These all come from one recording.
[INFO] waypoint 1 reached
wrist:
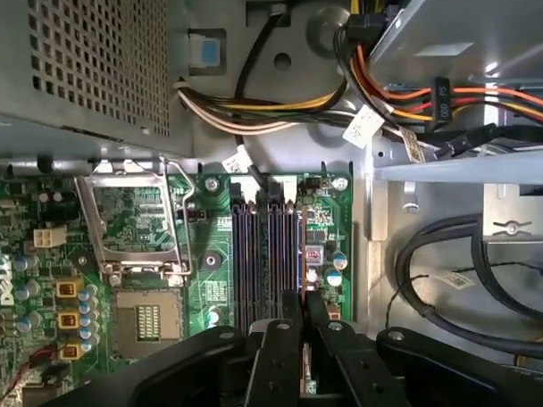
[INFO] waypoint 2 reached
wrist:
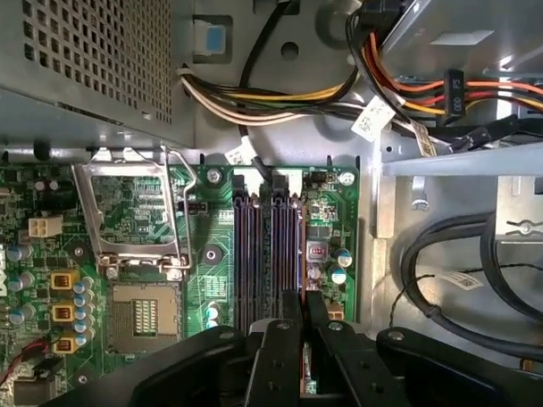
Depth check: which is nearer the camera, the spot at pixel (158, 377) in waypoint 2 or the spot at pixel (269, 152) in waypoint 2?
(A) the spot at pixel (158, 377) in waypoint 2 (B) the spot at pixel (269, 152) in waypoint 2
A

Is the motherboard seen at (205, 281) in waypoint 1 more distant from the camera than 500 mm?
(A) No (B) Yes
A

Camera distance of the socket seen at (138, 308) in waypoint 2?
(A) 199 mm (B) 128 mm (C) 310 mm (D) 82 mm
A

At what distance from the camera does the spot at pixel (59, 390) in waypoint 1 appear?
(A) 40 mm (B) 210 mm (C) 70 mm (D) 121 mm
B

